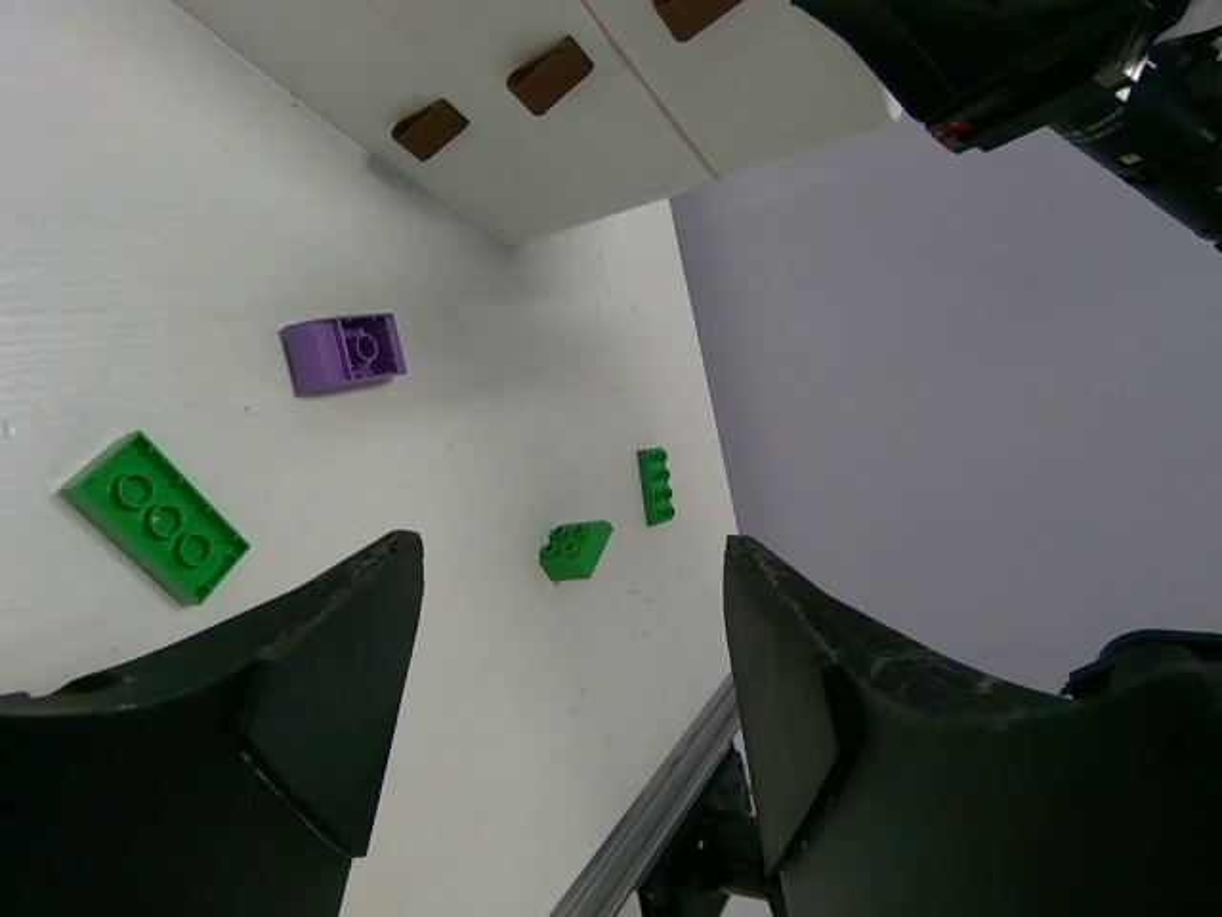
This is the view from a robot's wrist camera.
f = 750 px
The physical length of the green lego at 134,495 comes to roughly 6.5 centimetres.
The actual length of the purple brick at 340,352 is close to 5.3 centimetres.
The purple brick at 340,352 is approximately 3.2 centimetres in width.
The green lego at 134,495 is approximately 3.3 centimetres in width.
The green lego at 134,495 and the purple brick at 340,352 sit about 11.1 centimetres from each other.
